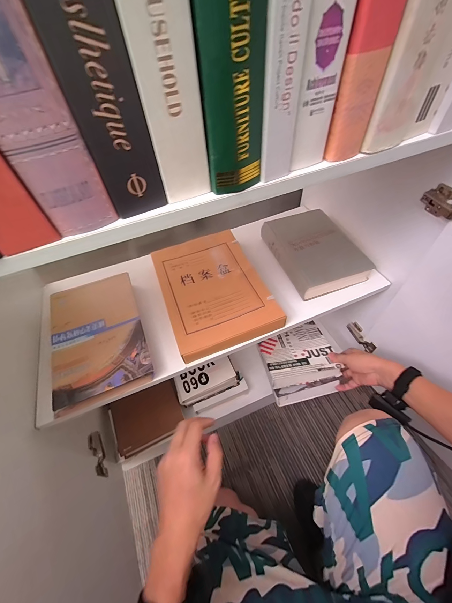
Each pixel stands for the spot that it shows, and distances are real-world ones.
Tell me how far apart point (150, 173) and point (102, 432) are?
2.297 ft

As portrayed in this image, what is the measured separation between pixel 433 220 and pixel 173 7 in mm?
505

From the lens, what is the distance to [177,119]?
0.620 feet

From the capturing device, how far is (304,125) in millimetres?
226

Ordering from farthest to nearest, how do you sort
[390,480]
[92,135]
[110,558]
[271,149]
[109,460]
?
[109,460] > [110,558] > [390,480] > [271,149] > [92,135]

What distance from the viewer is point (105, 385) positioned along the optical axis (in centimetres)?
44.3

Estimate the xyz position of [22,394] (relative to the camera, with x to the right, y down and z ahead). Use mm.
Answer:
(-344, 157, 432)

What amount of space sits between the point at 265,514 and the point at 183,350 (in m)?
0.568

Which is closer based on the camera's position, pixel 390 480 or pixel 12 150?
pixel 12 150

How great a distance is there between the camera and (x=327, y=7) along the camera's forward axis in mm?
172

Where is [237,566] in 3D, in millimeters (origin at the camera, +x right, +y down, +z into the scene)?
(21, 483, 467)

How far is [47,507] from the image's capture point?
0.390 metres

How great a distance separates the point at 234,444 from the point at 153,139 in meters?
0.839

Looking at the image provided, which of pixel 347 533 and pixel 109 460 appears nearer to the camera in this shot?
pixel 347 533

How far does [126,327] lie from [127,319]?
0.022m

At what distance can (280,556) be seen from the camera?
0.476 m

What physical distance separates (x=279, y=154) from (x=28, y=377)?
54.1 centimetres

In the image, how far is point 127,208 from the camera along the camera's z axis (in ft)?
0.717

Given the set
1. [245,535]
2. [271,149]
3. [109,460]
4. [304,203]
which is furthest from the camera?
[304,203]

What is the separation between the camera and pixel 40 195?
18.4cm

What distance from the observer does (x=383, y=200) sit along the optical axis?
21.54 inches

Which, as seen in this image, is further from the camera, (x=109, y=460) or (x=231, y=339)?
(x=109, y=460)

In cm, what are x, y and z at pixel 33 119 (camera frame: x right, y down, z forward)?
(-11.6, -11.0, 15.5)
